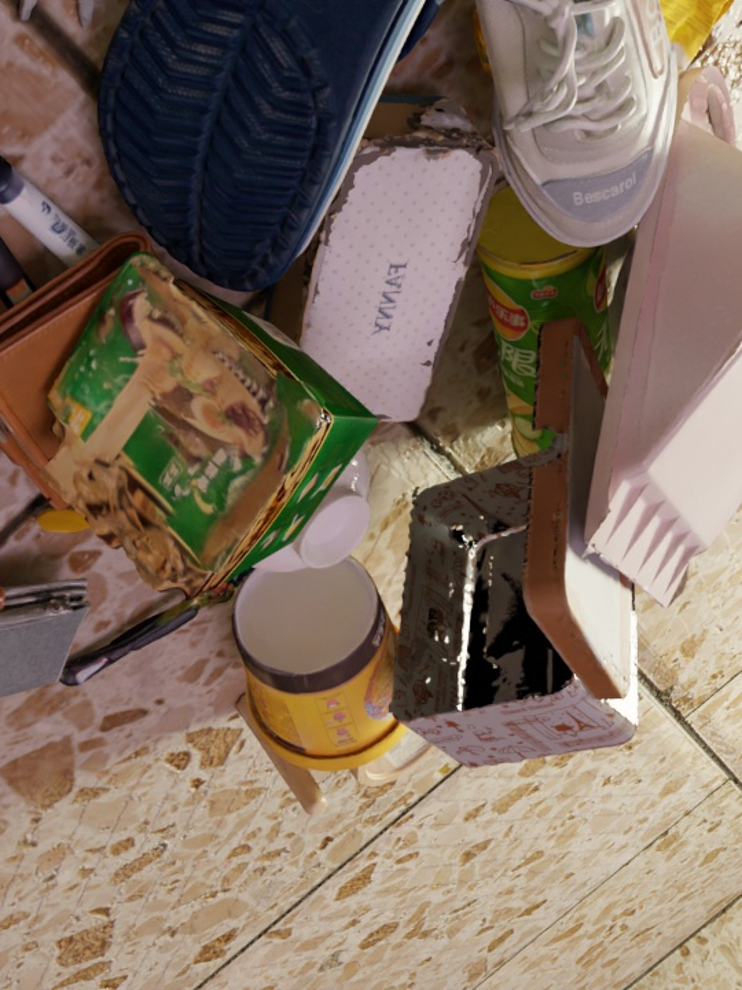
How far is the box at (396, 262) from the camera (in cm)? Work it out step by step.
Opposite edges: (472, 126), (330, 374)
Real size across the line of sight: about 14.5 cm
Size in pixels = sqrt((472 - 330)^2 + (374 - 126)^2) = 286 px
Focal length: about 1260 px
Distance = focal length * real size / size in pixels = 1260 * 14.5 / 286 = 63.9 cm
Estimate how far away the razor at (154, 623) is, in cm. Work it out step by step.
Opposite edges: (60, 679), (250, 573)
Real size across the line of sight: about 13.5 cm
Size in pixels = sqrt((250 - 60)^2 + (679 - 573)^2) = 218 px
Distance = focal length * real size / size in pixels = 1260 * 13.5 / 218 = 78.0 cm
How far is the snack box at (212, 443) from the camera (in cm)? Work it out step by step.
Opposite edges: (67, 357), (305, 527)
Real size across the line of sight: about 13.2 cm
Size in pixels = sqrt((305 - 67)^2 + (527 - 357)^2) = 292 px
Distance = focal length * real size / size in pixels = 1260 * 13.2 / 292 = 57.0 cm
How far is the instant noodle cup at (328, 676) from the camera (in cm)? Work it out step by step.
Opposite edges: (343, 560), (342, 769)
Real size across the line of sight: about 13.5 cm
Size in pixels = sqrt((343 - 342)^2 + (769 - 560)^2) = 209 px
Distance = focal length * real size / size in pixels = 1260 * 13.5 / 209 = 81.4 cm
